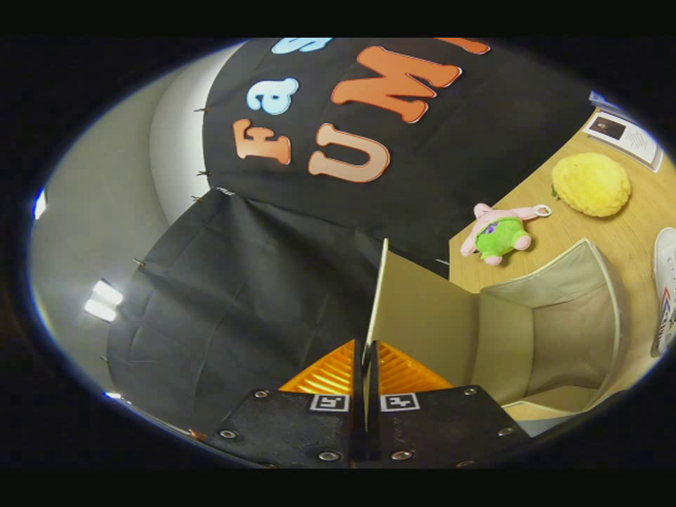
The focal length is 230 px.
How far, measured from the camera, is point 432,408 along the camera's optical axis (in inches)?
2.27

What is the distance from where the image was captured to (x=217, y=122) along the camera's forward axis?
722 mm

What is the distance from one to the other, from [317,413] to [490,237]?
1.613 ft

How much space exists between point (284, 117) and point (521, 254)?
0.87m

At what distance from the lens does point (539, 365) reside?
0.21 m

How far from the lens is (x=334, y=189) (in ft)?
2.87

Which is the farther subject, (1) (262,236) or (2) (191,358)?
(1) (262,236)

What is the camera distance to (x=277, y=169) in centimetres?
86.0

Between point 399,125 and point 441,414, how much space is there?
30.60 inches

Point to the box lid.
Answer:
(426, 320)

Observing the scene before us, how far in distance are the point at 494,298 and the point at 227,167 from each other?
110.7cm

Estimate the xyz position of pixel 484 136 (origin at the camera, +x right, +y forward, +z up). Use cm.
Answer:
(43.8, 52.2, 43.0)

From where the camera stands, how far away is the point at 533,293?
0.746 feet

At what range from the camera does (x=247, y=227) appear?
3.080 feet

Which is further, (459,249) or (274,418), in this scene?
(459,249)

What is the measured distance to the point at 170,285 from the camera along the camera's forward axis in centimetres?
69.1

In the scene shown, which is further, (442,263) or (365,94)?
(442,263)

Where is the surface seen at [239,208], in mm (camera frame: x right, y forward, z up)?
(-462, 984, 237)
